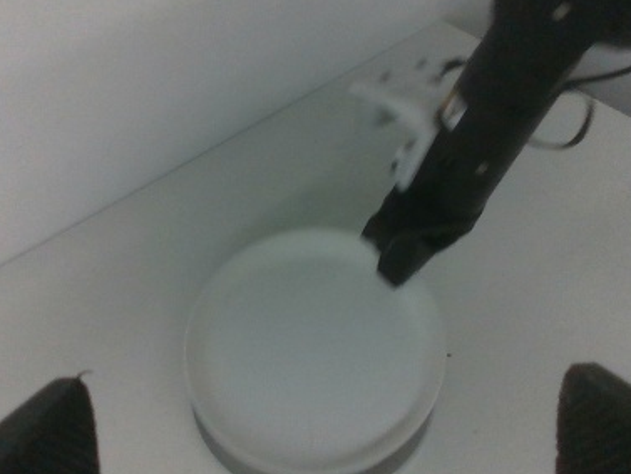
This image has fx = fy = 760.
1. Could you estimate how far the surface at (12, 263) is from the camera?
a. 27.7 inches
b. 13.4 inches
a
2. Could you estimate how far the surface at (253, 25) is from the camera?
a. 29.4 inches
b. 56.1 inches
a
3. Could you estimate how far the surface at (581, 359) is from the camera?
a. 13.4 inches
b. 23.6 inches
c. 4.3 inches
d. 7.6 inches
b
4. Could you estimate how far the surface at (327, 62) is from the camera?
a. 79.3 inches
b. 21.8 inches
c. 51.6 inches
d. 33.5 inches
d
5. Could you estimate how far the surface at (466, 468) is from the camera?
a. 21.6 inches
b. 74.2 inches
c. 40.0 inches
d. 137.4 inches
a
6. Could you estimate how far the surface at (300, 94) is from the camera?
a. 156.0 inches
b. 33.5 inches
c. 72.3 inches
b
